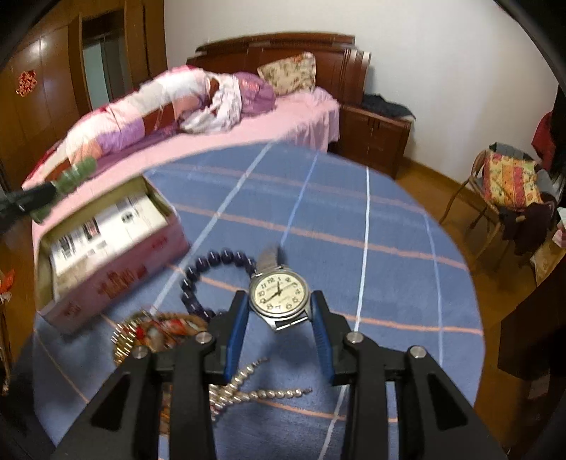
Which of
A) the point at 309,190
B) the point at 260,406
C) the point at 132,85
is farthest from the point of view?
the point at 132,85

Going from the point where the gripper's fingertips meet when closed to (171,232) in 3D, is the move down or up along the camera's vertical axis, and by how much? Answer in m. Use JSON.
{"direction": "up", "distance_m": 0.046}

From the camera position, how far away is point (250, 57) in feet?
4.756

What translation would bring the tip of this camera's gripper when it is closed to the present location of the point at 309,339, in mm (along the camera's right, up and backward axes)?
(27, -45, -39)

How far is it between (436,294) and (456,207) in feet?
5.515

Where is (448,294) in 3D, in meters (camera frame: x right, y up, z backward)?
(0.190, -0.058, -0.178)

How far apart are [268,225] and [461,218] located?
1660mm

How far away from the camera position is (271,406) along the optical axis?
0.130 m

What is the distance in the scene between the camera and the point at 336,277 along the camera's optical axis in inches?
8.20

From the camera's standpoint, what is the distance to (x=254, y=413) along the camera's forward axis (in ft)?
0.412

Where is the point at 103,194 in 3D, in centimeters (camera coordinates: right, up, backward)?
(-24.9, 6.9, -23.4)

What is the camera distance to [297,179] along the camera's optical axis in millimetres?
314

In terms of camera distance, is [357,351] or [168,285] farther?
[168,285]

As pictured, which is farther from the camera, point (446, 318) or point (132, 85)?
point (132, 85)

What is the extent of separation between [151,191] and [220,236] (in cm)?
13.0

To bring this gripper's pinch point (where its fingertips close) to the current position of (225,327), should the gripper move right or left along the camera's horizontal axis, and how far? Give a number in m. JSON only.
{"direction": "left", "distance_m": 0.022}

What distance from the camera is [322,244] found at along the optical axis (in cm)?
23.5

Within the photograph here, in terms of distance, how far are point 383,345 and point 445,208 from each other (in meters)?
1.649

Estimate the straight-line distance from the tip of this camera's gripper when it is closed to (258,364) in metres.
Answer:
0.068

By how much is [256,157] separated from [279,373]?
32.3 cm

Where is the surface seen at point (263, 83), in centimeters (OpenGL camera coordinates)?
(-7.4, 93.3, -102.8)

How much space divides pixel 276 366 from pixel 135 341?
11.7 cm

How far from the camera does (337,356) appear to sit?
6.9 cm

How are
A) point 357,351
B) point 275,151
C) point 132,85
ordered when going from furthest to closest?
1. point 132,85
2. point 275,151
3. point 357,351

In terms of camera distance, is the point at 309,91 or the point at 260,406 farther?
the point at 309,91

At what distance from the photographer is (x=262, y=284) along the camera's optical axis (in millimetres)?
125

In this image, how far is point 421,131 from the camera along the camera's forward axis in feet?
4.501
